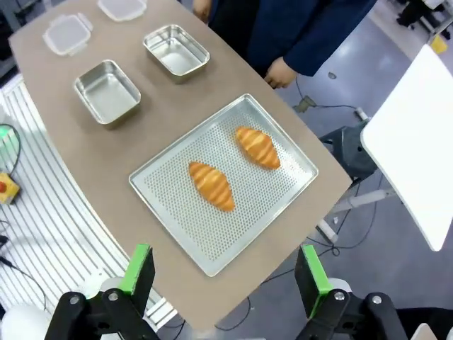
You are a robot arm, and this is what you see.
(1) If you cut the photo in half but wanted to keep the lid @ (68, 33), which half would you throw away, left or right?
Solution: right
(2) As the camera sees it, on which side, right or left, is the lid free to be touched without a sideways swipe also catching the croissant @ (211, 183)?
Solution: left
